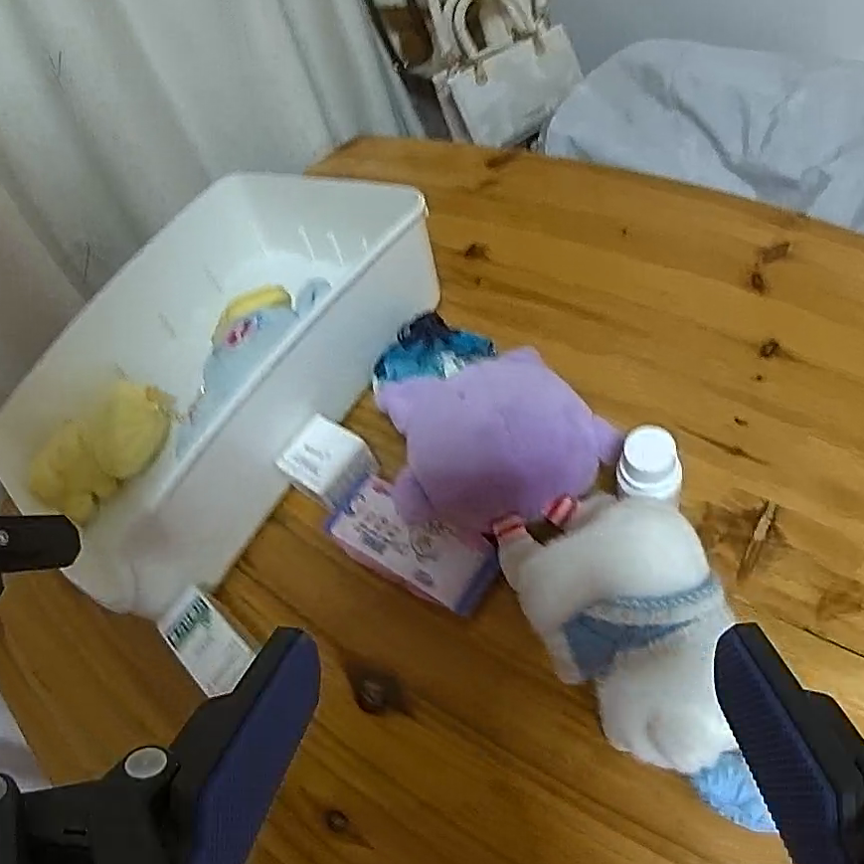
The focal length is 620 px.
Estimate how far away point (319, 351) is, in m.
0.33
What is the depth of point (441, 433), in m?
0.28
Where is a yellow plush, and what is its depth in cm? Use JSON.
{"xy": [87, 460], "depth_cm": 35.6}
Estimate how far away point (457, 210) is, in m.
0.49
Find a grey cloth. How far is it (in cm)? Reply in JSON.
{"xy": [838, 141], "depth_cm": 53.5}
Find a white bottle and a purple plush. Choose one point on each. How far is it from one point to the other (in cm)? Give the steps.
White bottle: pixel (650, 464), depth ≈ 26.7 cm
Purple plush: pixel (501, 437), depth ≈ 27.5 cm
Offset across the image ≈ 6.7 cm
Depth offset = 27.5 - 26.7 = 0.8 cm
Straight-line distance = sqrt(offset across the image^2 + depth offset^2) = sqrt(6.7^2 + 0.8^2) = 6.7 cm
